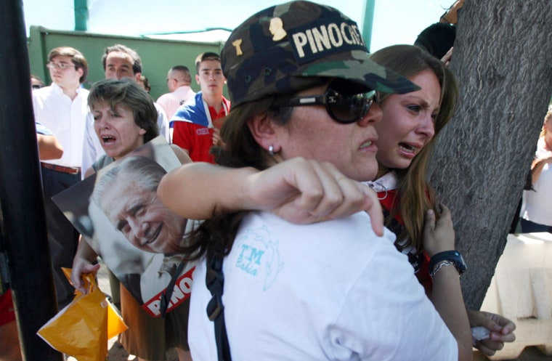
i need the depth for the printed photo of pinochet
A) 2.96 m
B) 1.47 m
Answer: B)
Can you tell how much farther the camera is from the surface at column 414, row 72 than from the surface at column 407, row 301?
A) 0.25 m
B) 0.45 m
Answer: B)
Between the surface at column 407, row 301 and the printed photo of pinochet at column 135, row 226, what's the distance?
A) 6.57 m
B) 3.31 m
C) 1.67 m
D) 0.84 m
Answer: D)
